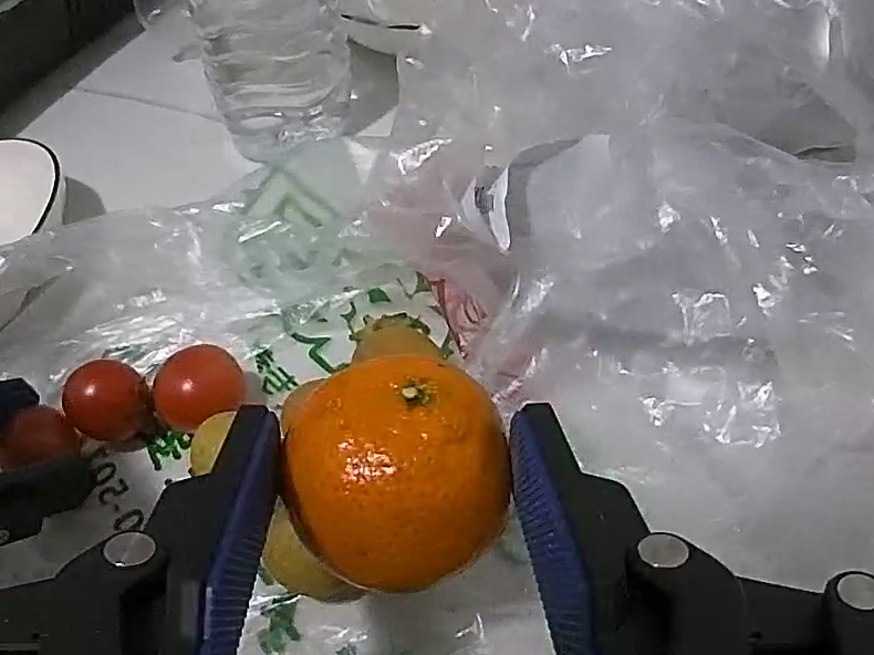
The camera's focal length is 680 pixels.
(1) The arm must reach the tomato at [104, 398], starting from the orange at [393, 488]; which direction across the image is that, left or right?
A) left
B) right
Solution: A
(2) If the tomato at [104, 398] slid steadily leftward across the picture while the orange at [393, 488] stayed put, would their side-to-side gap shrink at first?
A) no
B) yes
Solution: A
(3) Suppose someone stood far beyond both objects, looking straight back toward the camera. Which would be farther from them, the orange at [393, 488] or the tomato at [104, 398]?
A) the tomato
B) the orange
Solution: B
